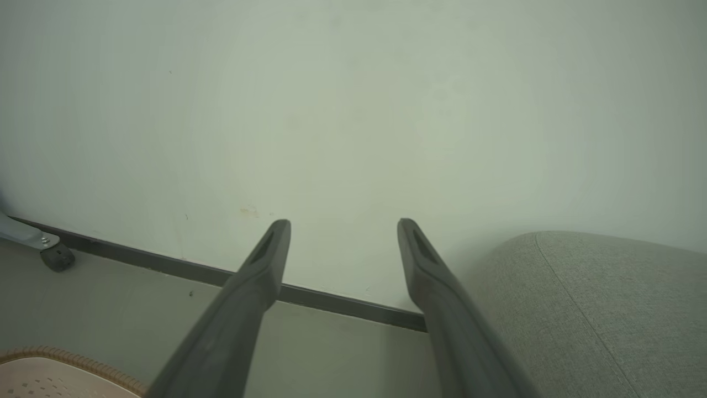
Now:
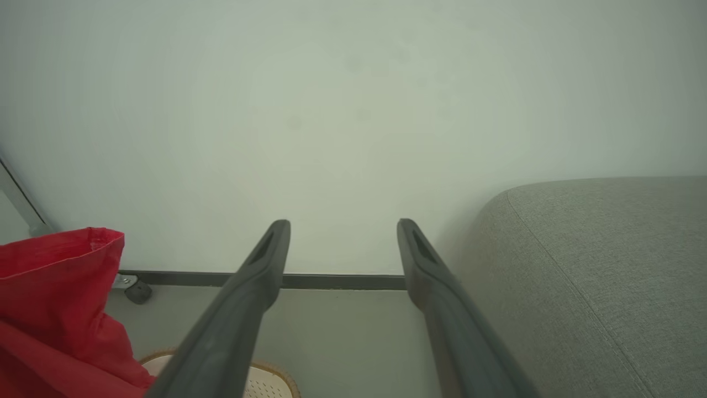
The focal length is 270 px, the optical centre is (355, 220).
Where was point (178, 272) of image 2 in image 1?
[112, 243]
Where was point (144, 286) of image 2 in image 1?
[65, 251]
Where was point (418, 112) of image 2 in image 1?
[445, 110]
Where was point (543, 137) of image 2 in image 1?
[587, 178]
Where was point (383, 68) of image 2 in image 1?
[414, 41]
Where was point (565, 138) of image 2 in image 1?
[612, 185]
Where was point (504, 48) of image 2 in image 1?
[572, 52]
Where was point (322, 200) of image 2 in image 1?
[300, 195]
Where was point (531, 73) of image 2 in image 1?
[596, 93]
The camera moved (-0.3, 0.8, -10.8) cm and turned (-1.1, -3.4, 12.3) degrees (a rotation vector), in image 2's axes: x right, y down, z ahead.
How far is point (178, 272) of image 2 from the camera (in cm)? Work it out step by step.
In image 1: (112, 243)
Lens distortion: too large to triangulate
Depth by eye ≈ 69.9 cm
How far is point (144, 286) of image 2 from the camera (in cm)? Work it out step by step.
In image 1: (65, 251)
Lens distortion: too large to triangulate
Depth by eye ≈ 66.9 cm
